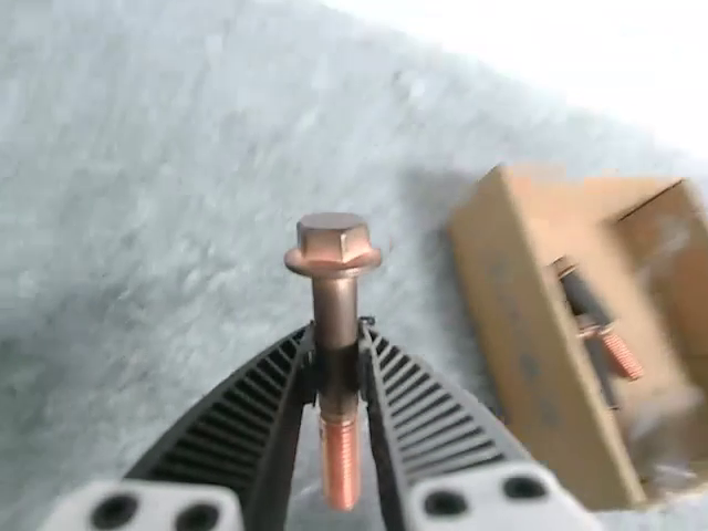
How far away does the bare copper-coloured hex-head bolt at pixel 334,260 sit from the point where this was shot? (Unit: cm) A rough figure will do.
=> 11 centimeters.
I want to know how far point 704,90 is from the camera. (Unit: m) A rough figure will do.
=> 0.43 meters.
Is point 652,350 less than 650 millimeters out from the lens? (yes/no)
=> Yes.
